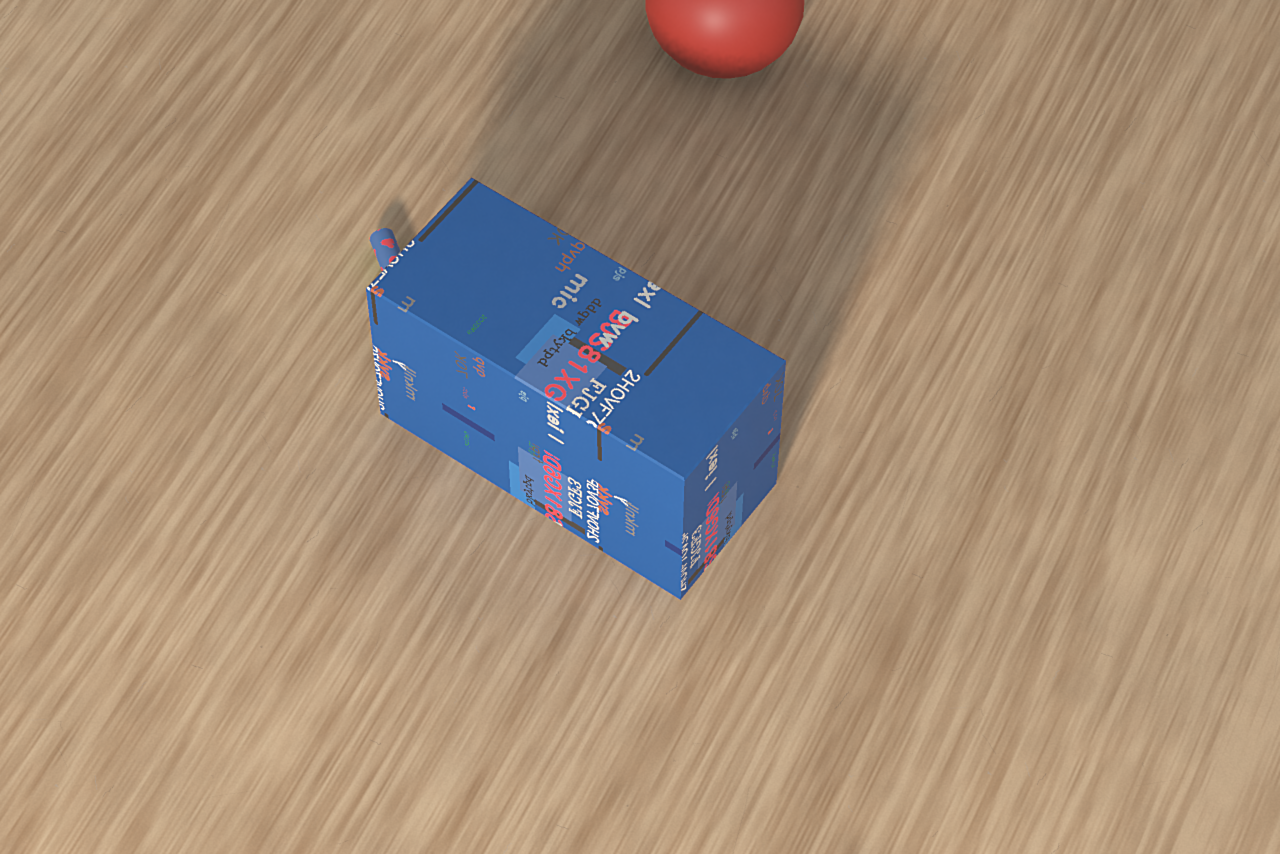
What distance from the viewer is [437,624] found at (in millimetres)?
1204

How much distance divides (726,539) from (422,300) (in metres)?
0.155

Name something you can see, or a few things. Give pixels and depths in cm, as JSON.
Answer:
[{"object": "box", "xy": [577, 385], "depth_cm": 116.0}]

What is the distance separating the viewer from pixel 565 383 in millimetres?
1160

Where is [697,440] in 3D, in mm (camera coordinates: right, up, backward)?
(21, -5, -1146)

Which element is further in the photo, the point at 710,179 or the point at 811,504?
the point at 710,179

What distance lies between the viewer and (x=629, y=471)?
45.62 inches

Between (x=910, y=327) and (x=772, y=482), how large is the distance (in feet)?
0.329

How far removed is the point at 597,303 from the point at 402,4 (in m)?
0.261

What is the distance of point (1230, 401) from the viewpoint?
1.264 m

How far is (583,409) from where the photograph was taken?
1154mm

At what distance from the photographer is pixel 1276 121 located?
134.6cm

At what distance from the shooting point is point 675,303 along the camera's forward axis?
46.49 inches

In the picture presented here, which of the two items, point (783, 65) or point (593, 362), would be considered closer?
point (593, 362)

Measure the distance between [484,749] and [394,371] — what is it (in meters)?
0.157

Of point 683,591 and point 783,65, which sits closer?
point 683,591

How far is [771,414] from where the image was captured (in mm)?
1187

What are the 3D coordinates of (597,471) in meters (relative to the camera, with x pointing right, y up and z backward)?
(-0.016, -0.017, -1.175)
